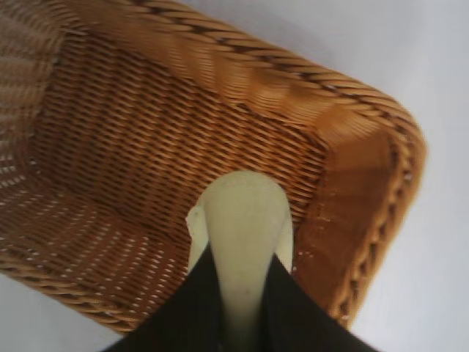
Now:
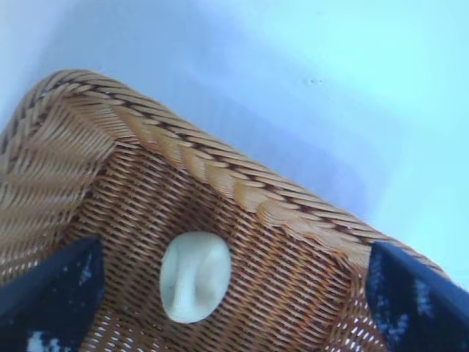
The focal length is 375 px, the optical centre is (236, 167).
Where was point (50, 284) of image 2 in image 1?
on the gripper
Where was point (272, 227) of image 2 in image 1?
[237, 106]
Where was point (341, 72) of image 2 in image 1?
out of view
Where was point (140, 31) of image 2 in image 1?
out of view
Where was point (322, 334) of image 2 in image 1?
[299, 213]
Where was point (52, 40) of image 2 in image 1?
out of view
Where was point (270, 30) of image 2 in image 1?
out of view
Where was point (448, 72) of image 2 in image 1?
out of view
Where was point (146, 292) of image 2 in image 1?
[118, 183]
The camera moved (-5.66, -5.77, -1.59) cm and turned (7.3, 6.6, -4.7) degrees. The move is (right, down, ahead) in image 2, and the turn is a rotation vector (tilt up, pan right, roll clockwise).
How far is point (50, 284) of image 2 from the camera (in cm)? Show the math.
In image 1: it moves with the camera, so can't triangulate
Estimated depth ≈ 8.8 cm
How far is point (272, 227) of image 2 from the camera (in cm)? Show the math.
In image 1: (237, 106)
Lens distortion: small
Corrected for the turn = (237, 106) rotated by (-7.3, -6.6, 4.7) degrees = (197, 153)
Shift in x = 197 - 272 = -75 px
Pixels from centre = 197 - 236 = -39 px
Depth = (focal length * move right - pixels from centre * move ahead) / shift = (375 * (-5.66) - (-39) * (-1.59)) / (-75) = (-2122.5 - 62.01) / (-75) = -2184.51 / (-75) = 29.1 cm
